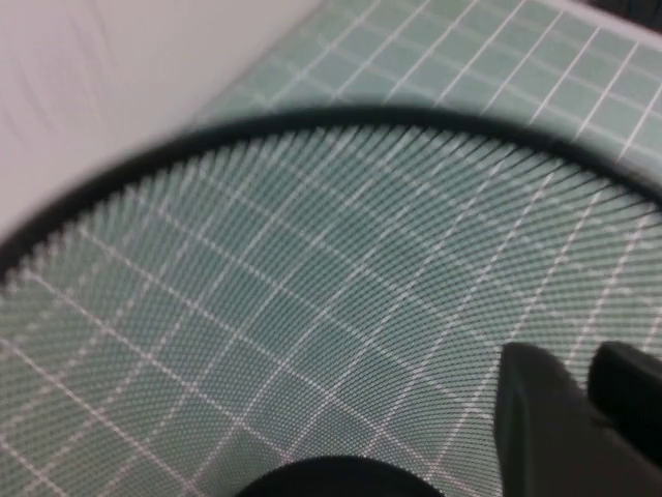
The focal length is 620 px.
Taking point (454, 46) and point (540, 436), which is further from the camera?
point (454, 46)

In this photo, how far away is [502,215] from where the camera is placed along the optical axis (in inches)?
19.41

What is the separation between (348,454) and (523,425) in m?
0.33

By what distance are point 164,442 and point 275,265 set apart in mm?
145

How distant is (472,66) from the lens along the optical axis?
582 mm

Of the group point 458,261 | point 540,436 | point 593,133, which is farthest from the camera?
point 593,133

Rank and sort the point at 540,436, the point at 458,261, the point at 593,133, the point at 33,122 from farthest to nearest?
the point at 593,133 → the point at 458,261 → the point at 33,122 → the point at 540,436

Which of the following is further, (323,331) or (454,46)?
(454,46)

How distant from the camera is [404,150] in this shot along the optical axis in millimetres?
533

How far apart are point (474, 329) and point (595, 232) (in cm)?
13.2

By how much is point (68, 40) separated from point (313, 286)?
0.749 feet

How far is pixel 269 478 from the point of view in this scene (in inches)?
15.19

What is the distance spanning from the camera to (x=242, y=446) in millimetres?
399

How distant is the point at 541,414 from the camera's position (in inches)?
3.27

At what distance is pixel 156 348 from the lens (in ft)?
1.42

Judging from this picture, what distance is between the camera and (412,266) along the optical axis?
468 mm

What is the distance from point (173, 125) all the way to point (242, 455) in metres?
0.28

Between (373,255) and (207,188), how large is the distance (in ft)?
0.48

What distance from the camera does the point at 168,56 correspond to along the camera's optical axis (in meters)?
0.48

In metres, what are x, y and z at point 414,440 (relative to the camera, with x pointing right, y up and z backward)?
(0.056, -0.118, -0.403)

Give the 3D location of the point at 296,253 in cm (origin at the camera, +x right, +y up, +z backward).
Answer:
(-2.3, 0.3, -47.3)

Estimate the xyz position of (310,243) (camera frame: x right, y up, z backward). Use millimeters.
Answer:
(-13, 10, -478)

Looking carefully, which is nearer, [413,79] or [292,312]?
[292,312]
